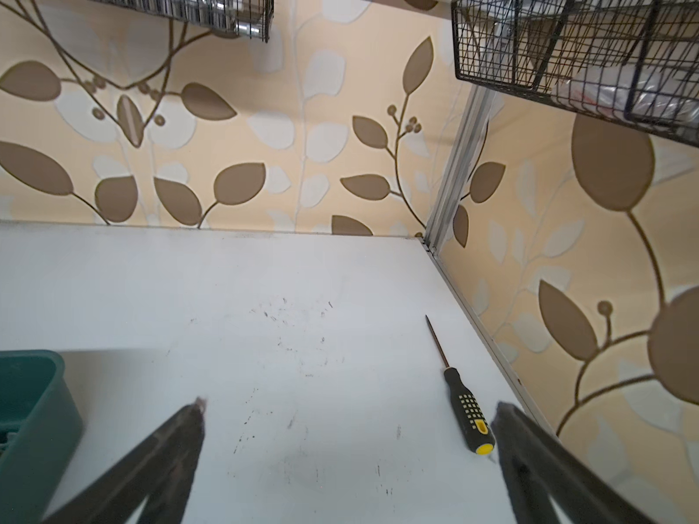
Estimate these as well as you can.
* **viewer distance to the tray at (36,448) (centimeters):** 22.0
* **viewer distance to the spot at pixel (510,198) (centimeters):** 49.3
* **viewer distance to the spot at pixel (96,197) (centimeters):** 53.3
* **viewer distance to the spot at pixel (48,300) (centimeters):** 39.0
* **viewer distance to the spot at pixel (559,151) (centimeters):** 40.6
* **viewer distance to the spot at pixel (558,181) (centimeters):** 40.7
